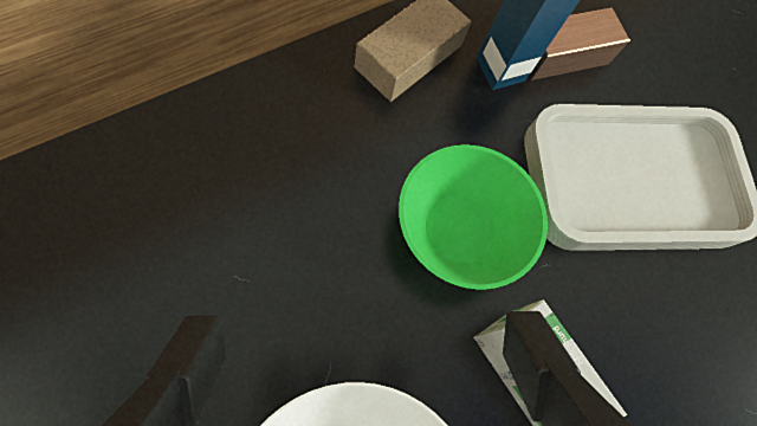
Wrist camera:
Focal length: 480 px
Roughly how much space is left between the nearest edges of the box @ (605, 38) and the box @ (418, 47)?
3.9 cm
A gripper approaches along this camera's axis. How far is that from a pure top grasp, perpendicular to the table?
20 degrees
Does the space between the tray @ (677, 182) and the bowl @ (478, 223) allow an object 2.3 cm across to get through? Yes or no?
no
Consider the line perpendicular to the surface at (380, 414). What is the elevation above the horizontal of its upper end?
54 degrees
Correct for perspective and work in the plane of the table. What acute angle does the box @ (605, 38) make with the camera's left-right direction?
17 degrees
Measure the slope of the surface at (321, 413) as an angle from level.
38 degrees
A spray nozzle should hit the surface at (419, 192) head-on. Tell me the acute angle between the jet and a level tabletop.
33 degrees
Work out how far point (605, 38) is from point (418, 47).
12.5 cm
